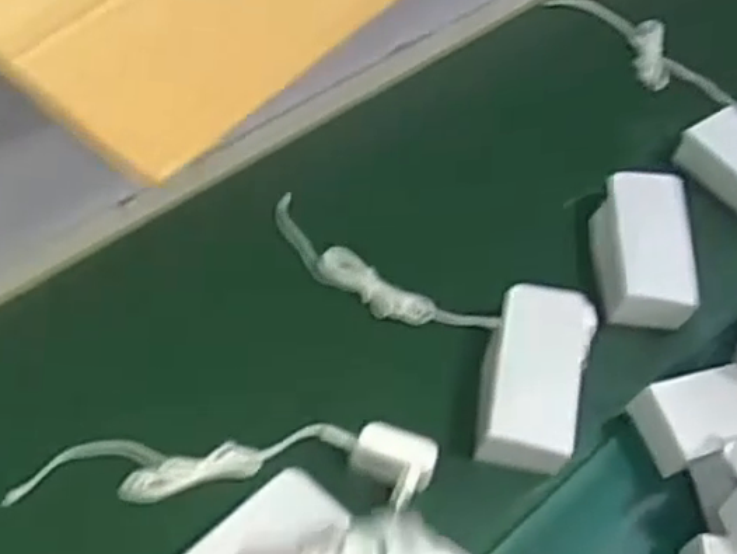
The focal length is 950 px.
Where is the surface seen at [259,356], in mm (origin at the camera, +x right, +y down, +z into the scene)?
(-94, 69, 818)

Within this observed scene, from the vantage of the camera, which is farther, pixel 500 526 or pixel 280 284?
pixel 280 284

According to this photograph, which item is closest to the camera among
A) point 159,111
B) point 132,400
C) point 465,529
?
point 159,111

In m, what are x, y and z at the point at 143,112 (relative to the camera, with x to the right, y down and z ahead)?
(-0.069, -0.050, 0.292)

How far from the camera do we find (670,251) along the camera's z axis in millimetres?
821

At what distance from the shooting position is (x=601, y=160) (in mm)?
941

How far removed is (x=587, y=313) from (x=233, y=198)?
32.3 centimetres

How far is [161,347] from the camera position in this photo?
32.21 inches

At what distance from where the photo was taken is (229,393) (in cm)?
81.1

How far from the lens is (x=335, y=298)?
0.820 m

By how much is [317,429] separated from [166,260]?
224 millimetres

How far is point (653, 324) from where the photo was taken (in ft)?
2.614

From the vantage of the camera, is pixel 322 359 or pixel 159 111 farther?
pixel 322 359

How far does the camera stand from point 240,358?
819 millimetres

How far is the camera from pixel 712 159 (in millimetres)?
905

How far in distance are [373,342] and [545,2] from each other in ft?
1.623

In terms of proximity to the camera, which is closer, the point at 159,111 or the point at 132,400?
the point at 159,111

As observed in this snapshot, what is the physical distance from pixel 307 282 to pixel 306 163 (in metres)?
0.115

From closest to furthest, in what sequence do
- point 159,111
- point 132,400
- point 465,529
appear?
point 159,111
point 465,529
point 132,400

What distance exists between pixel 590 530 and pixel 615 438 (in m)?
0.080

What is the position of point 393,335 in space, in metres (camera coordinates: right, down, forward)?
(0.021, 0.050, 0.798)

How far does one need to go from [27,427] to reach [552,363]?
42.9 cm

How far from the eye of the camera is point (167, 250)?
830 millimetres
